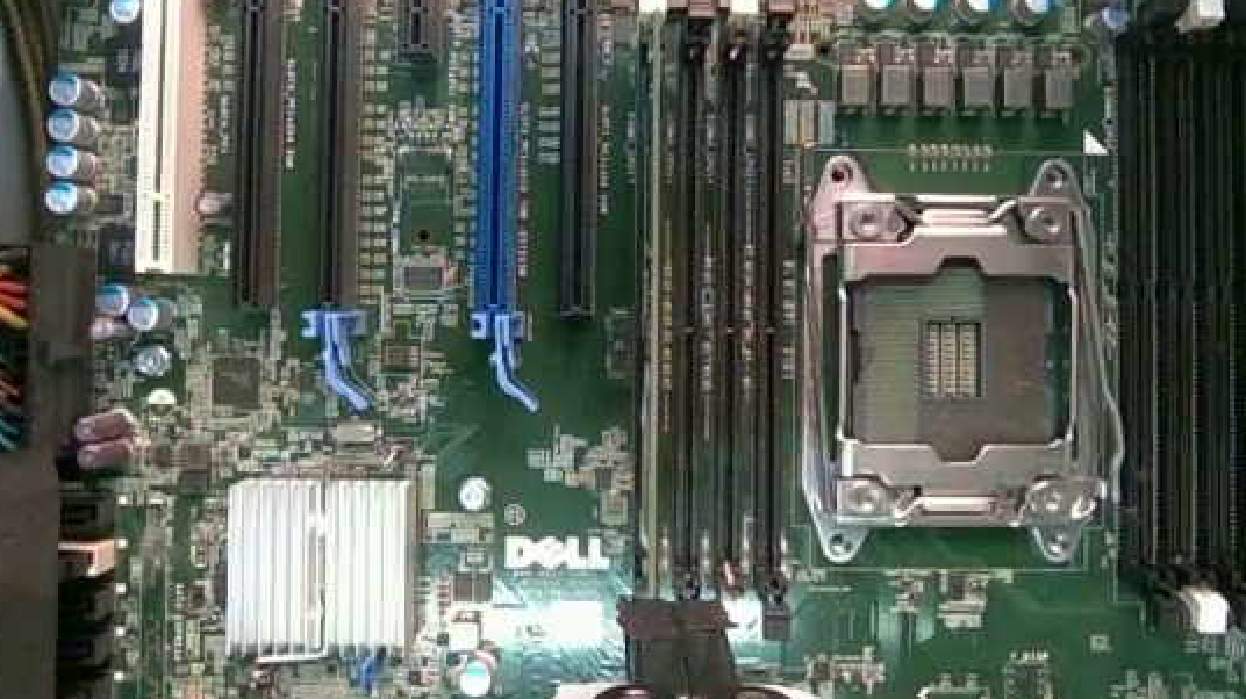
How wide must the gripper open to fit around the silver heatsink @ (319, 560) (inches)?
1.8 in.

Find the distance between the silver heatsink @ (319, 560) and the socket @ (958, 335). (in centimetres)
17.1 cm.

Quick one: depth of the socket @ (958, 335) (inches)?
9.3 in.

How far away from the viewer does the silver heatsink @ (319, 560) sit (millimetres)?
225 mm.

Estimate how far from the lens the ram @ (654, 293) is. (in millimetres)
234 mm.

